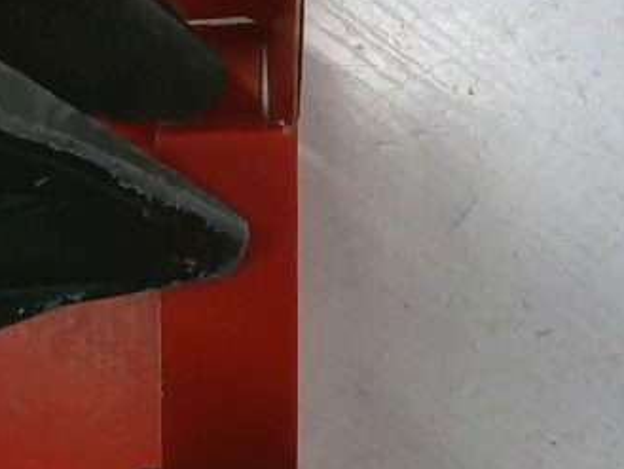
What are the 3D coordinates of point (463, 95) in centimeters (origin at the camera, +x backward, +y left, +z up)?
(-18.2, -3.6, 3.3)

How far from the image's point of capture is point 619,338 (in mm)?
187

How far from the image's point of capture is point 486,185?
184 mm

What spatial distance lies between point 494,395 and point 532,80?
7.7 centimetres

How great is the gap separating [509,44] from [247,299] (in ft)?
0.334

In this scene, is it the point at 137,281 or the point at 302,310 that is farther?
the point at 302,310

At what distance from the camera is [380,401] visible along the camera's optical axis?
0.636ft

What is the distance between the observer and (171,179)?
0.311ft

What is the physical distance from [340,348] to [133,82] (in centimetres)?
9.7

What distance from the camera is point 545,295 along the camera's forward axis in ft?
0.613

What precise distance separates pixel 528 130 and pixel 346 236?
5.0 cm

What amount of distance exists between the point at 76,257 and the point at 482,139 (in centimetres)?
11.6

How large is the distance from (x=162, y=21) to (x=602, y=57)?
11.0 centimetres

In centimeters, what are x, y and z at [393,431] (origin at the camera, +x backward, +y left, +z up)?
(-19.5, -2.0, -5.0)

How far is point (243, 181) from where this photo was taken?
0.374 ft

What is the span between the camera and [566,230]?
18.4 cm

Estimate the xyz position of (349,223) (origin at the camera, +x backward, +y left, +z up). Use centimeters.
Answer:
(-18.8, -0.9, 0.3)

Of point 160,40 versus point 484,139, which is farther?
point 484,139

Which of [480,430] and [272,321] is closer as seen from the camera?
[272,321]

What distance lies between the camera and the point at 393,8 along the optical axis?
0.591 feet

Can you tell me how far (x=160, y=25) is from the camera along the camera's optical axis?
0.379ft
